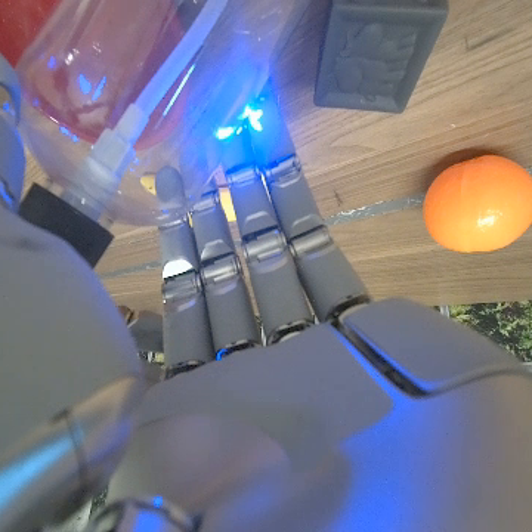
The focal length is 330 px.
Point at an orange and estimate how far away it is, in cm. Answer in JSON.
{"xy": [479, 203], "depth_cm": 25.5}
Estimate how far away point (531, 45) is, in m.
0.208
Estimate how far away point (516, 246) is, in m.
0.370
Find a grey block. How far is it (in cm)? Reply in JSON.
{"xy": [379, 53], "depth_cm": 18.0}
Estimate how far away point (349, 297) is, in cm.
9.5
